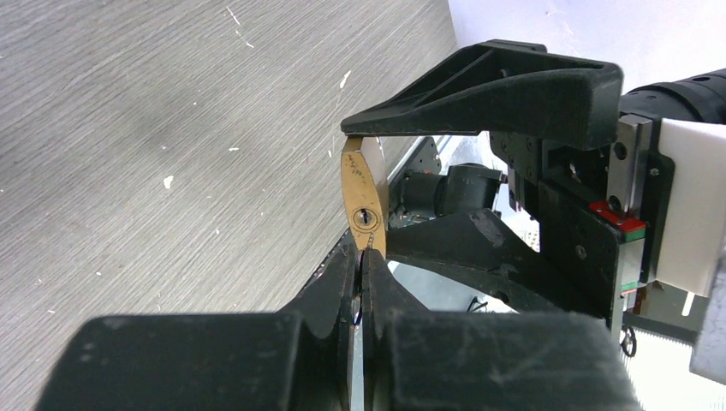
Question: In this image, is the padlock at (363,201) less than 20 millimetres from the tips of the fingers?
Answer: Nope.

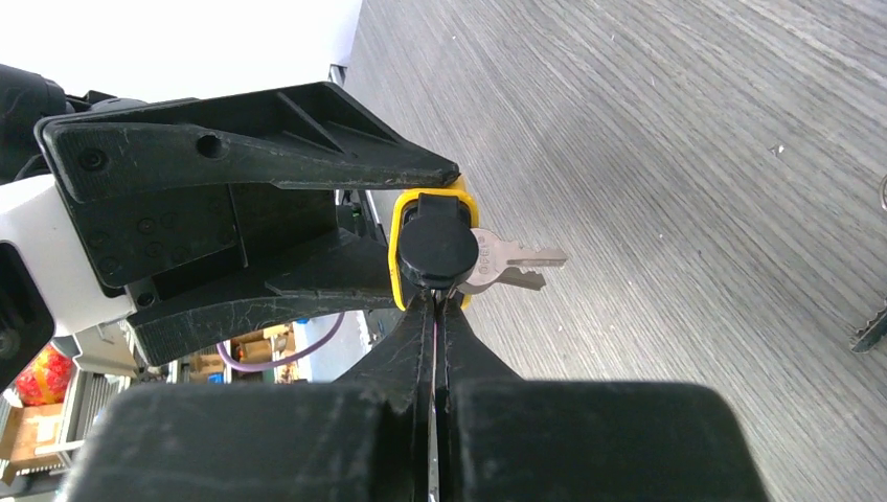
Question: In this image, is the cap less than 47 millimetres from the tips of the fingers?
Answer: Yep.

